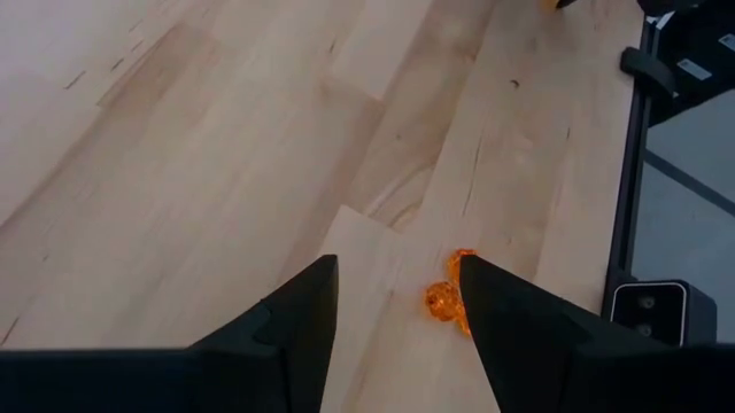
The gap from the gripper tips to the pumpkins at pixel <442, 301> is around 12.1 cm.
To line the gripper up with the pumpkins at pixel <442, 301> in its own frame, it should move 3.3 cm right and 7.1 cm down.
